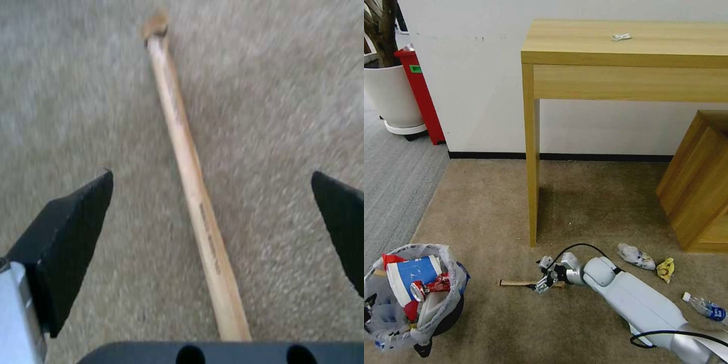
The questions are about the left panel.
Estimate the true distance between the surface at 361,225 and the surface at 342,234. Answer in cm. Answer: 1.2 centimeters.
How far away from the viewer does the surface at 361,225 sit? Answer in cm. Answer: 8.9 centimeters.
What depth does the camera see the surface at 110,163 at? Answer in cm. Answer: 24.1 centimeters.
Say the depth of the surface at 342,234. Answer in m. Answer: 0.100 meters.
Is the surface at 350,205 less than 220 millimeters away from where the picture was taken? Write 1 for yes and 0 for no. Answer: 1
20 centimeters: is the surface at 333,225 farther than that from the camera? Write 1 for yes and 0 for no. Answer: 0
